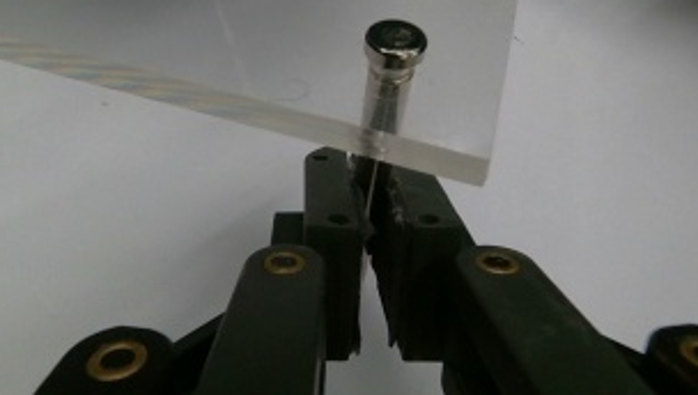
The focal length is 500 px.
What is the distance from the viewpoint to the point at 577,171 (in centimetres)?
16.2

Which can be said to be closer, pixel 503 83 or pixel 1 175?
pixel 1 175

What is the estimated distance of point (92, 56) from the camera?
0.140 meters

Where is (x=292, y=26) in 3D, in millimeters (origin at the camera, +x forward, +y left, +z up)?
(167, 19, 58)

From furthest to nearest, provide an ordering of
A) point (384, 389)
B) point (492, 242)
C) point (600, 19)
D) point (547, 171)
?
point (600, 19) > point (547, 171) > point (492, 242) > point (384, 389)

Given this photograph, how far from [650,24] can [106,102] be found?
23.1 cm

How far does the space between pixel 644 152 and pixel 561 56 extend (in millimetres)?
49

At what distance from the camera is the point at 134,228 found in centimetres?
11.4

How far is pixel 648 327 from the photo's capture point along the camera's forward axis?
135mm

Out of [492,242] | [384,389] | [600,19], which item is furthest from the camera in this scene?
[600,19]

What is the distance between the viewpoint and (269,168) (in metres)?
0.133

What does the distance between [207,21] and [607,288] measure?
14.3cm

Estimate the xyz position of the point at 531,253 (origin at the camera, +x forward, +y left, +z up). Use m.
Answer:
(0.138, -0.050, -0.015)

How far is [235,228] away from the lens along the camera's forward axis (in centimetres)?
12.0

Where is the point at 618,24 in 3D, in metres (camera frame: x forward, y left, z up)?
(0.221, -0.118, 0.076)

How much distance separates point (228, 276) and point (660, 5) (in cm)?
24.4

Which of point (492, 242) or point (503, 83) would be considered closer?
point (492, 242)

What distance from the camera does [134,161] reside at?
4.87 inches

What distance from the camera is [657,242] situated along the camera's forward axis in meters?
0.153

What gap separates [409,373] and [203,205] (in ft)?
0.205

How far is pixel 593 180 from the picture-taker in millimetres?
161

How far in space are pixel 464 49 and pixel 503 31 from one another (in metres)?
0.025

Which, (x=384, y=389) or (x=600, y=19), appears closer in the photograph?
(x=384, y=389)
